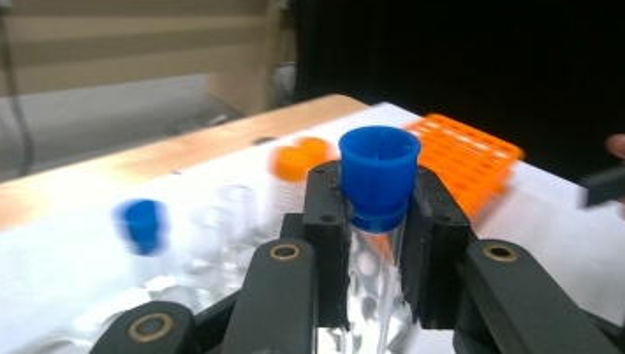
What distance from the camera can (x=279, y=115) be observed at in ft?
2.00

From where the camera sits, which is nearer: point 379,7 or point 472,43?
point 472,43

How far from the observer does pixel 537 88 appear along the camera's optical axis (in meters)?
1.02

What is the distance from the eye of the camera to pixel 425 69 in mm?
1258

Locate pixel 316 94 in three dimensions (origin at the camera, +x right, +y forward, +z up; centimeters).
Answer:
(1.6, 156.5, 33.5)

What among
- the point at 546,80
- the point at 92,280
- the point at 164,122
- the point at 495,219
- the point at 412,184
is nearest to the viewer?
the point at 412,184

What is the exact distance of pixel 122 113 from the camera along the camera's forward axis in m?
2.02

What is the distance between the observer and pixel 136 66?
5.005ft

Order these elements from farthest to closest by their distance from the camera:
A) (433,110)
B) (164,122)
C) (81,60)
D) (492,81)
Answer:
(164,122) > (81,60) > (433,110) > (492,81)

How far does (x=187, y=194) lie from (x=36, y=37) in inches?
49.16

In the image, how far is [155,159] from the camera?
0.46m

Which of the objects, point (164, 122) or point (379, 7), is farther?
point (164, 122)

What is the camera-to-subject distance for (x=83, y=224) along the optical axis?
0.32 m

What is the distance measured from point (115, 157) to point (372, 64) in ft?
3.70

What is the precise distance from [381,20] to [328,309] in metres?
1.39

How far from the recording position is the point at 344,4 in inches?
55.93

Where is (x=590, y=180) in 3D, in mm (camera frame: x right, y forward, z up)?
(203, 269, -2)

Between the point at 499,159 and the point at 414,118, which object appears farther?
the point at 414,118

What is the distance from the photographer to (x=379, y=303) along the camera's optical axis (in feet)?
0.32

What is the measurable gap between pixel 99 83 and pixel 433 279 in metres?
1.65

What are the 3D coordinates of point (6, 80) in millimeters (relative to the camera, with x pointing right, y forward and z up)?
(-968, 1254, 306)

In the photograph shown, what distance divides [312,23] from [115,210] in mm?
1274

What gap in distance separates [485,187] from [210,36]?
1564 millimetres
